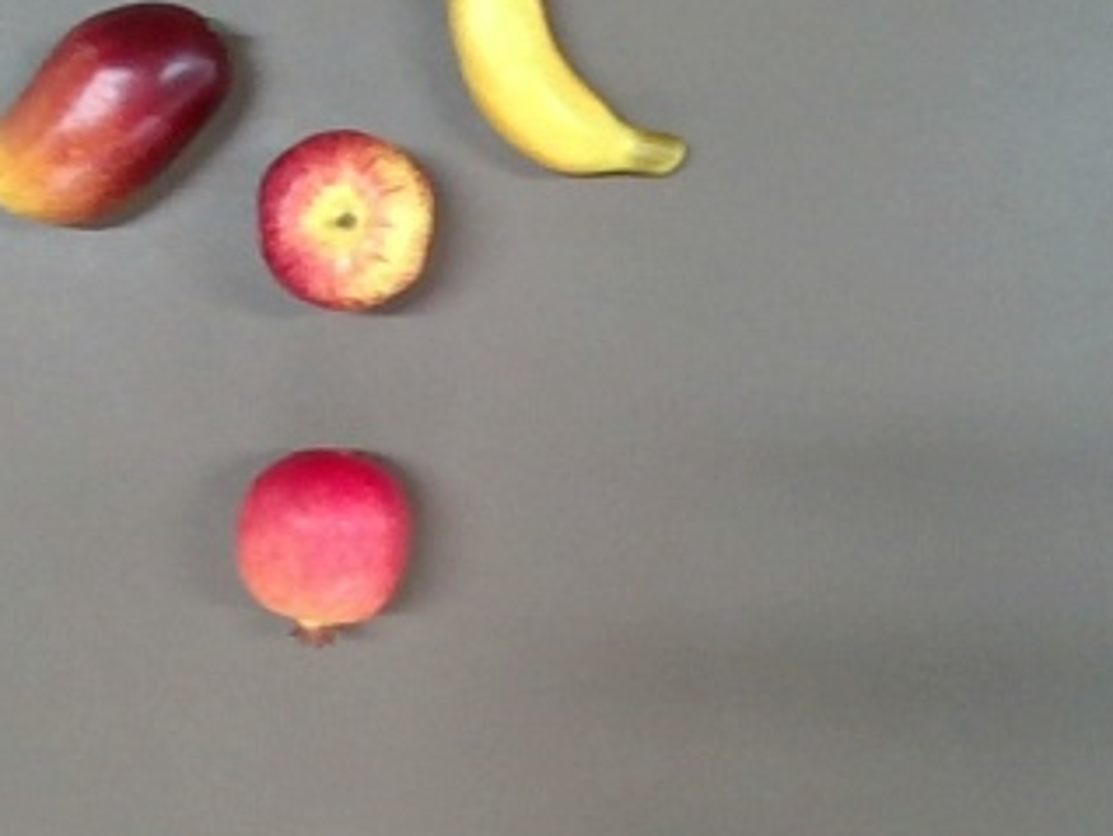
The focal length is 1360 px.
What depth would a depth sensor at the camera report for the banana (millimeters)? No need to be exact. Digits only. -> 559
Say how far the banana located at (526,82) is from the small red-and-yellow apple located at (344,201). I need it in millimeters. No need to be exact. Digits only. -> 92
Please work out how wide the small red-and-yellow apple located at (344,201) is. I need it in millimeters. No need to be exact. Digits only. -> 70
